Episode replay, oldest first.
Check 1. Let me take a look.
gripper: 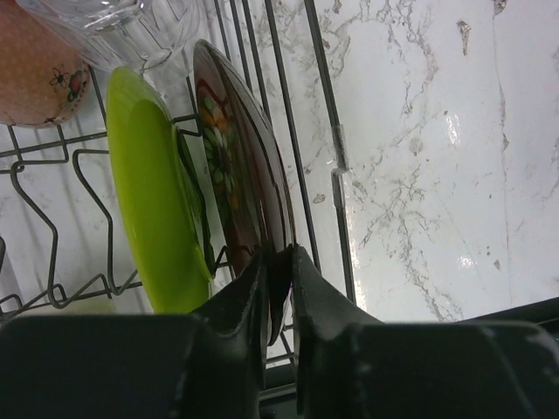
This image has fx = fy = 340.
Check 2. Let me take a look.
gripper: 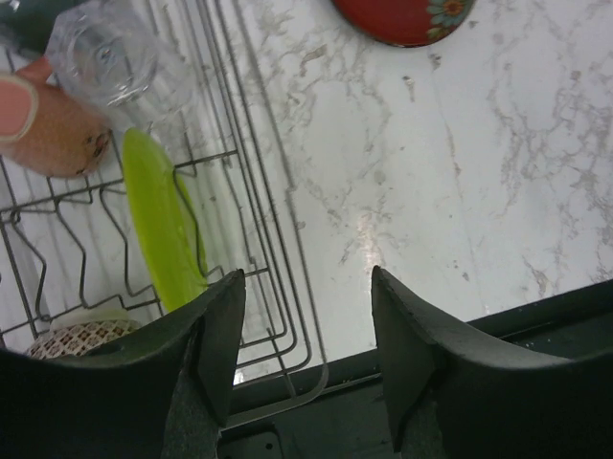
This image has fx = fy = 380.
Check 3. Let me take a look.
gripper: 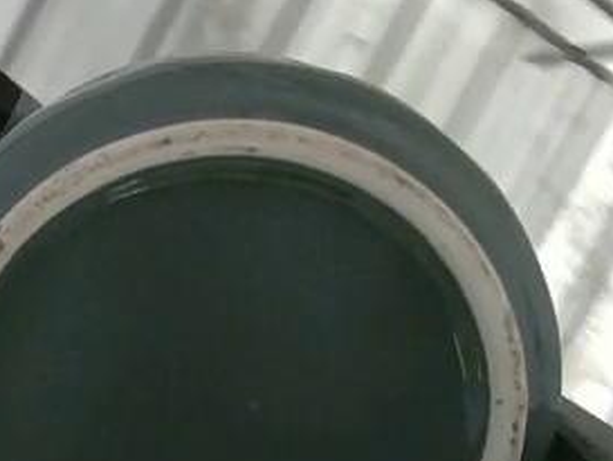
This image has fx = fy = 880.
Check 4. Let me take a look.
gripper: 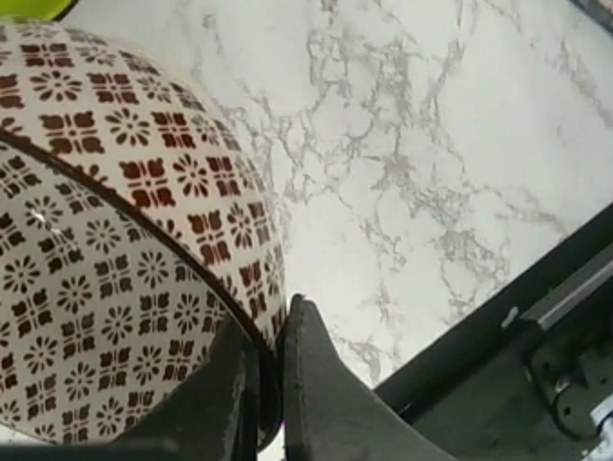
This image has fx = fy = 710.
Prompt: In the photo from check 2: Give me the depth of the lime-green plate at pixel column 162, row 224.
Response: Estimated at 22.4 cm.

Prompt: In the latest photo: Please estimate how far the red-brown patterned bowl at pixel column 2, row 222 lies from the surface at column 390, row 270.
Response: Roughly 31.8 cm.

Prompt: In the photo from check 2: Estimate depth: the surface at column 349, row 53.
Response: I'd estimate 36.7 cm.

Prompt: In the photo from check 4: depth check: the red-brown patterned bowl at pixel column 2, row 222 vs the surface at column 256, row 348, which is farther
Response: It would be the red-brown patterned bowl at pixel column 2, row 222.

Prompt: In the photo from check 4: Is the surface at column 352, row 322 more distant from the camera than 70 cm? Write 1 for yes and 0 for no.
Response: 0

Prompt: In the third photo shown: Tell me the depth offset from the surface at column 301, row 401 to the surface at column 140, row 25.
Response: It's 14.7 cm deeper.

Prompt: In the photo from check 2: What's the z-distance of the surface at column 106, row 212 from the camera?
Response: It's 34.1 cm away.

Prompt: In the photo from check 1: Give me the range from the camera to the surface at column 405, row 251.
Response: The camera is 29.8 cm from the surface at column 405, row 251.

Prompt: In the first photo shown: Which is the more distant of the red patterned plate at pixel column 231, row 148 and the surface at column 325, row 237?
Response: The surface at column 325, row 237 is the farther one.

